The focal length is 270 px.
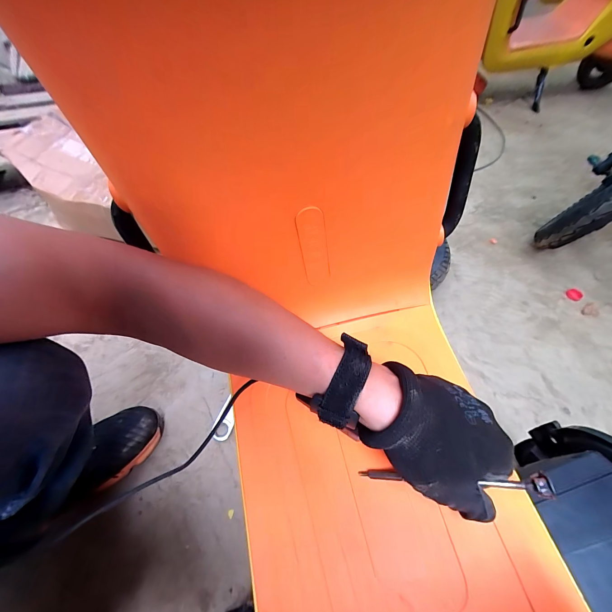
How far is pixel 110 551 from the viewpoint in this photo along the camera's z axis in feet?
1.367

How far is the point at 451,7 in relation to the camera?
12.8 cm

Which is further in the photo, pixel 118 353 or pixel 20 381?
pixel 118 353

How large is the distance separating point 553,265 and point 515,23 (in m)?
1.016

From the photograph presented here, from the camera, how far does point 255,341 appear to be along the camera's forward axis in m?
0.202

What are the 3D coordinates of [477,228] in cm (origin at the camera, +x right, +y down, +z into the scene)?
(52.4, -23.7, 83.2)

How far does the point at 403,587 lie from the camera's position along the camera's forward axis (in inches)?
8.10

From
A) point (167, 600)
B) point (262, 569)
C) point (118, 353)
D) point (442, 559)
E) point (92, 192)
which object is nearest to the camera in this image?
point (442, 559)

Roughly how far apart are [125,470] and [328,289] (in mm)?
456

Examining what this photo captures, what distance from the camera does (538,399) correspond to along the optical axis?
553 millimetres

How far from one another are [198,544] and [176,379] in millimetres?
283

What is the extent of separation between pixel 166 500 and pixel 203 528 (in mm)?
78

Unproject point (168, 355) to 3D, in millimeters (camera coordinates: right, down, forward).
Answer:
(-303, 108, 600)

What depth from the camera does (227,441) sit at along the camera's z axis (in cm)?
50.5

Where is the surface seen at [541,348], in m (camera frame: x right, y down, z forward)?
(0.529, 0.096, 0.611)

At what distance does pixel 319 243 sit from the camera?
26.7 cm

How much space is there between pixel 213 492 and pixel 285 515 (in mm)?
279

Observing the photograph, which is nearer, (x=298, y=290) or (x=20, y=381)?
(x=20, y=381)

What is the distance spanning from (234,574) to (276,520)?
0.867 ft

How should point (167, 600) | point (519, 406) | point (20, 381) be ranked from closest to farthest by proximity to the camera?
point (20, 381), point (167, 600), point (519, 406)

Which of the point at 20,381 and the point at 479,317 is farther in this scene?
the point at 479,317

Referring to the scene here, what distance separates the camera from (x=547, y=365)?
1.933ft

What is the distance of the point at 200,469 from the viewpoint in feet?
1.574
